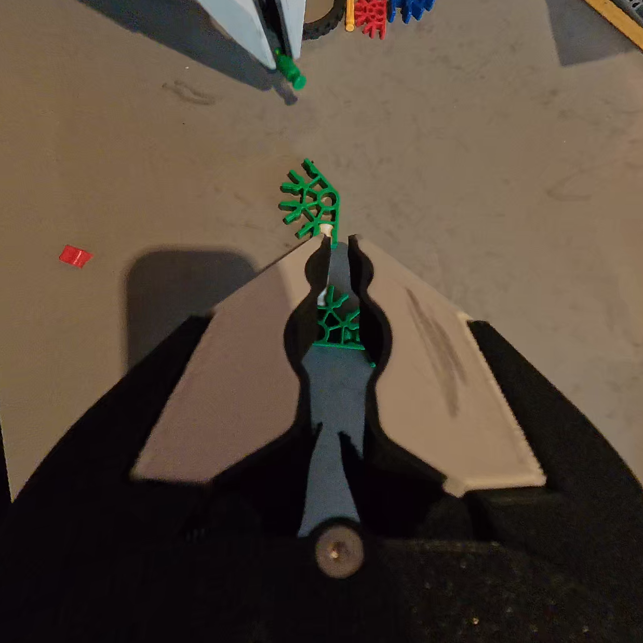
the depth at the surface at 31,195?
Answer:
Its depth is about 161 mm.
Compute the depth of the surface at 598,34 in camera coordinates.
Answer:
About 190 mm.
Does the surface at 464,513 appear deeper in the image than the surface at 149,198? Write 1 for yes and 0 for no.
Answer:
0
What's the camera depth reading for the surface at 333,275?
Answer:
Its depth is about 168 mm.
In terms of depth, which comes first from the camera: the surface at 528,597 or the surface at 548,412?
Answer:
The surface at 528,597 is closer.
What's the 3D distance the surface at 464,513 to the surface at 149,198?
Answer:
156 mm
